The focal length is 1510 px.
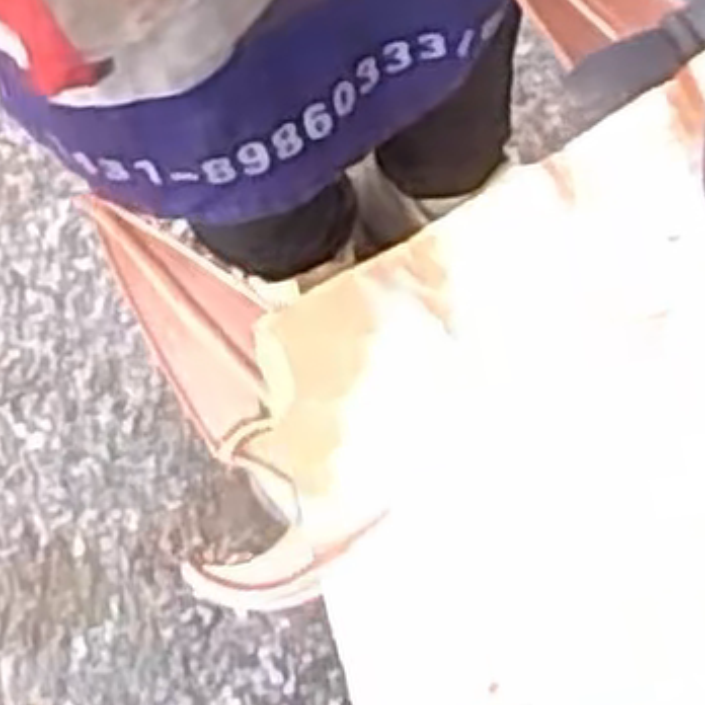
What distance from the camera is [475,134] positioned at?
95.4 centimetres

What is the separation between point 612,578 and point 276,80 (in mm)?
321

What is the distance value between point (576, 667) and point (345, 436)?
71 mm

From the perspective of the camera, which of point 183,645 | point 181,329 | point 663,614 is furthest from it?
point 183,645

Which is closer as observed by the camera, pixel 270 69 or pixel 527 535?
pixel 527 535

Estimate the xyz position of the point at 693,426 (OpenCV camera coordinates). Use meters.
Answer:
(0.067, 0.015, 0.291)

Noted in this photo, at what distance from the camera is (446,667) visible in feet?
1.02

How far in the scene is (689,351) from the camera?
11.52 inches

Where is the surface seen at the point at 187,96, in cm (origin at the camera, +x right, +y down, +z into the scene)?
(-6.0, -9.4, 56.3)

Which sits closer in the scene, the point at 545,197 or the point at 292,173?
the point at 545,197

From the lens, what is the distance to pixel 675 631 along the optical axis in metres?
0.29

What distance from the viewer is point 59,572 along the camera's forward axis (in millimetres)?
1039

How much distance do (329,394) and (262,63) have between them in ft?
0.86

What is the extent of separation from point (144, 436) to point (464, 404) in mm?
759

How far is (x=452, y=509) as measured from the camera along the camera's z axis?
31.9 cm

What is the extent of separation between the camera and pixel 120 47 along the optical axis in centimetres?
52.2

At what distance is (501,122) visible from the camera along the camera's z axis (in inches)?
37.29

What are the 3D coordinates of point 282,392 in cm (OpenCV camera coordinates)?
(-1.5, 0.9, 33.4)

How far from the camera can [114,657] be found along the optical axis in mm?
1015

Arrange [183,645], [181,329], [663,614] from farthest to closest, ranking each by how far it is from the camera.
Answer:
[183,645] → [181,329] → [663,614]

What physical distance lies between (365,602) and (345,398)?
0.144ft

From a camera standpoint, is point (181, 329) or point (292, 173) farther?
point (292, 173)

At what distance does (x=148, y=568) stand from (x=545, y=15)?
0.69 m
